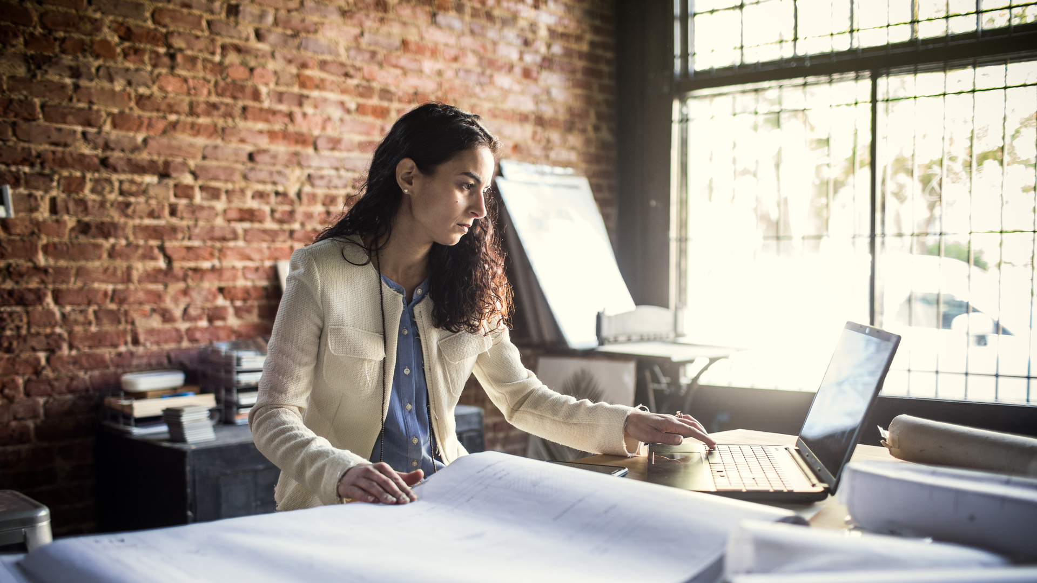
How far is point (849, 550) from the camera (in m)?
0.601
